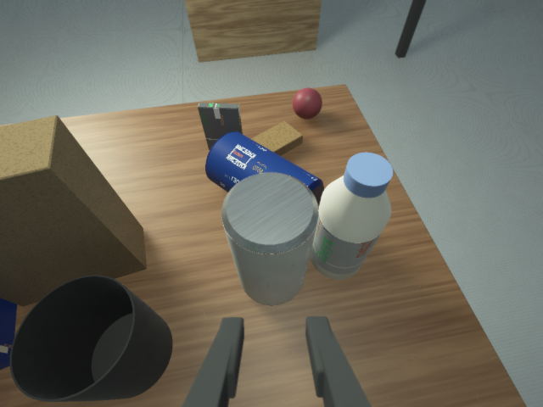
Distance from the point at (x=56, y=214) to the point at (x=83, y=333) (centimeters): 10.6 cm
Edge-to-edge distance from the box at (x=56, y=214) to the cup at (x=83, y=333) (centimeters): 3.8 cm
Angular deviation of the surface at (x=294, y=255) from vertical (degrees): 0°
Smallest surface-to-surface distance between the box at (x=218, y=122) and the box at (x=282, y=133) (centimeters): 0.7 cm
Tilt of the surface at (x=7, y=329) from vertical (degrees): 0°
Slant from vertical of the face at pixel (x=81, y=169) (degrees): 0°
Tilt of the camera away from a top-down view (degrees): 35°
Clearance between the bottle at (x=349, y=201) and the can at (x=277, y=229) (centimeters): 1.0 cm
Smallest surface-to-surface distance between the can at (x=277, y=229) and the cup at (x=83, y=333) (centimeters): 7.2 cm
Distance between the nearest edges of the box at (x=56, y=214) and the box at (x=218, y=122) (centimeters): 13.6 cm
